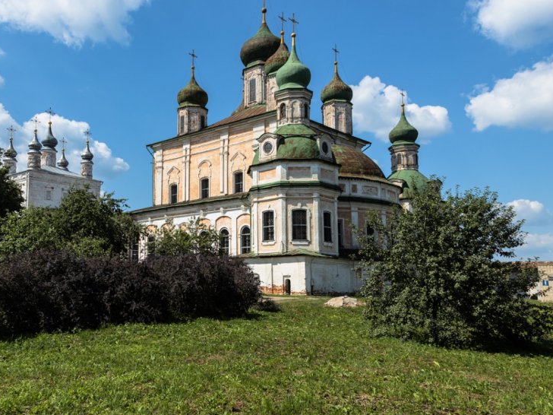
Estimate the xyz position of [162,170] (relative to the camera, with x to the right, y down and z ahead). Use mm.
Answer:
(-9461, -3043, 41354)

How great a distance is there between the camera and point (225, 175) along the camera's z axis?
122 ft

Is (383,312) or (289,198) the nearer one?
(383,312)

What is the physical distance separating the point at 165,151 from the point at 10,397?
118 ft

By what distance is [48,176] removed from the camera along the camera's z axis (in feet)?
214

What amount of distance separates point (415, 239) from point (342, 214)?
2017 centimetres

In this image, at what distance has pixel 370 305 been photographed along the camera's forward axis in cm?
1320

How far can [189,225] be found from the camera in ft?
101

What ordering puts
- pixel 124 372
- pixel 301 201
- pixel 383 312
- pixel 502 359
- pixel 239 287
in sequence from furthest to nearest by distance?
pixel 301 201
pixel 239 287
pixel 383 312
pixel 502 359
pixel 124 372

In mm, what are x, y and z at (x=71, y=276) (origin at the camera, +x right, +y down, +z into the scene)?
(-5160, 1739, 12405)

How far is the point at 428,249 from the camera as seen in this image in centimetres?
1212

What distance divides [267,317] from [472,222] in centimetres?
746

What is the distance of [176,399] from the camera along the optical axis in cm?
659

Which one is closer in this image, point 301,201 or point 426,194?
point 426,194

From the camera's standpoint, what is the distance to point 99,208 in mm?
22766

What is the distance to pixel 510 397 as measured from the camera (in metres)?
7.55

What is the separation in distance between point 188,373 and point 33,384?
2322 millimetres

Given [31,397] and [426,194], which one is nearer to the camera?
[31,397]

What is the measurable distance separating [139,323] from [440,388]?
27.0ft

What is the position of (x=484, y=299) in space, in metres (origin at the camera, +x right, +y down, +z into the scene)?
(4.45, 1.98, 11.76)

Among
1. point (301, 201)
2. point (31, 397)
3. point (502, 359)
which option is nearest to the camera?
point (31, 397)

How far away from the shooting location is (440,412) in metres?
6.75

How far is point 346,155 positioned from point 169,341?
25.3 metres
